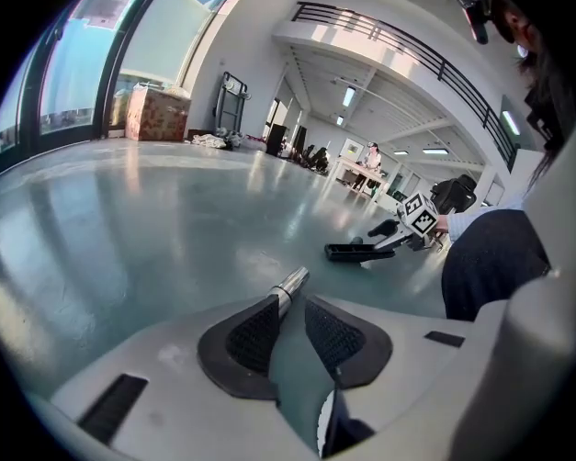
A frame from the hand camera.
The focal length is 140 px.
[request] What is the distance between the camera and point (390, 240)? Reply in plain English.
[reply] Looks like 0.320 metres.
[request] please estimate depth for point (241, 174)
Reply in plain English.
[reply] Maybe 0.704 metres.
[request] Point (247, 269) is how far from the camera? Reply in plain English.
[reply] That's 0.240 metres.
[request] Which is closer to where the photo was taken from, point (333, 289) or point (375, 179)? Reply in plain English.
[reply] point (333, 289)
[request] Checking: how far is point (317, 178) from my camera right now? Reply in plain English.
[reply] About 1.714 metres.
